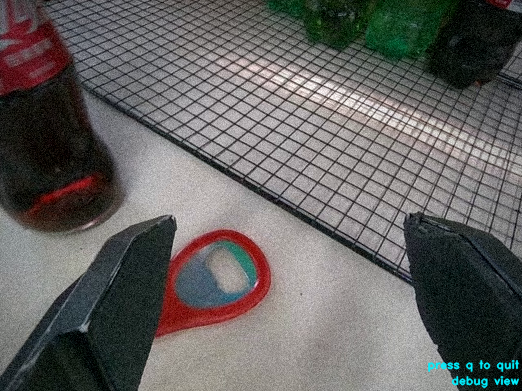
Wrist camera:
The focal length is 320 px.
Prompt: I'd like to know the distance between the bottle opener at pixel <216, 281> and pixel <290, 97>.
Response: about 16.9 cm

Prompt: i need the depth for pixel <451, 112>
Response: about 27.8 cm

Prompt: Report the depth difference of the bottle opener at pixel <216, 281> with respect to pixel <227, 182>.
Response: about -4.3 cm

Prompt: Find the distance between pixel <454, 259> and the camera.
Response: about 7.2 cm

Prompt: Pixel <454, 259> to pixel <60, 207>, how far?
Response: about 15.9 cm

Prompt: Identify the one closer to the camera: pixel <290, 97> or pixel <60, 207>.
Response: pixel <60, 207>

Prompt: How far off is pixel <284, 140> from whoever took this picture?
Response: about 23.2 cm

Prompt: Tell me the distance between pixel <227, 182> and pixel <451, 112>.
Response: about 21.2 cm

